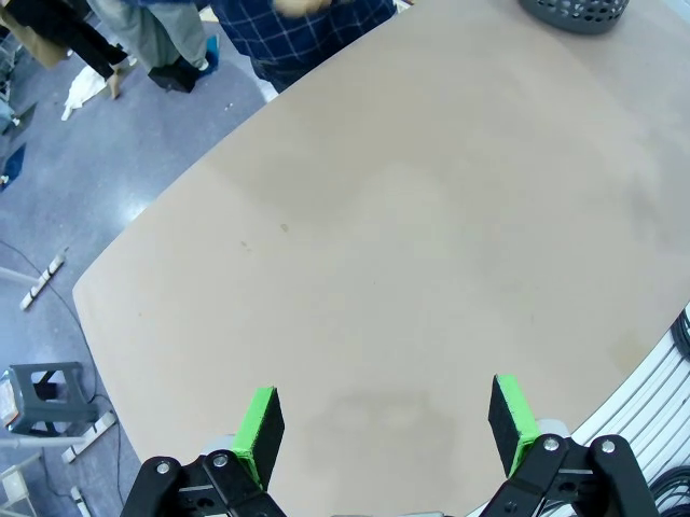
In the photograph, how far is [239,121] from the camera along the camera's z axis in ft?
5.50

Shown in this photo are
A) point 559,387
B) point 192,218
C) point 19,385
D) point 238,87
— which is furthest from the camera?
point 238,87

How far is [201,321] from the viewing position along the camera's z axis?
0.48m

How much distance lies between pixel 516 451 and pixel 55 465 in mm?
2398

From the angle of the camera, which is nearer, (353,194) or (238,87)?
(353,194)

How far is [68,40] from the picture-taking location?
1.52 meters

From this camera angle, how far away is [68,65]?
2349 mm

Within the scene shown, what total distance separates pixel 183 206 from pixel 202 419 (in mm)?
298

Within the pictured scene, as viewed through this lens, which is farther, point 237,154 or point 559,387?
point 237,154

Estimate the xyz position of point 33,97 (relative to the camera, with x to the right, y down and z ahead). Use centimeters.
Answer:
(-271.3, -145.9, 240.4)

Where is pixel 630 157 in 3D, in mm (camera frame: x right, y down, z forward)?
(366, -135, 389)

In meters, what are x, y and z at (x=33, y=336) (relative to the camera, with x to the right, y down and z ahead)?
(-1.790, 0.422, 1.720)

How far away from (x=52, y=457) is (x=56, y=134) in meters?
2.11

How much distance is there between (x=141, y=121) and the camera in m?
1.85

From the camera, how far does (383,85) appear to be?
496 mm

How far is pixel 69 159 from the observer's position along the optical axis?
197.2 cm

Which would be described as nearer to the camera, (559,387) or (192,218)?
(559,387)

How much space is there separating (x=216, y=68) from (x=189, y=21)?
31.4 cm

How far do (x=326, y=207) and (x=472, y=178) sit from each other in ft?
0.59

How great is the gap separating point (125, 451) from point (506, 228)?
70.12 inches

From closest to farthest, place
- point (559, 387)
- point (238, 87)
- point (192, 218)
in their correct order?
point (559, 387) → point (192, 218) → point (238, 87)

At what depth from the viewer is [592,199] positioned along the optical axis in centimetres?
39.3

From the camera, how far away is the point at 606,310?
0.36 meters
